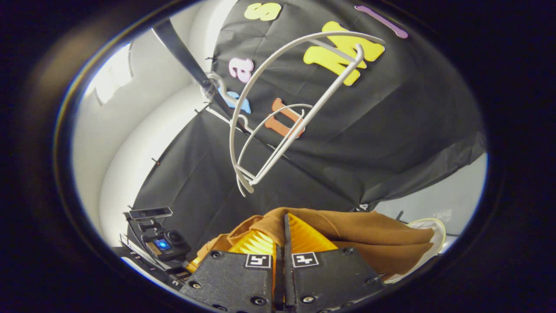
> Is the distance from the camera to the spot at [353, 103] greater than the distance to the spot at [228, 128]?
No.
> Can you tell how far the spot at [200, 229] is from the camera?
1041 millimetres.
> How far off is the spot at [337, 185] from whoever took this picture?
974 millimetres.
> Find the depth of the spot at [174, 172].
1010 millimetres.
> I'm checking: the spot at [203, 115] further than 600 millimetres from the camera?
Yes.
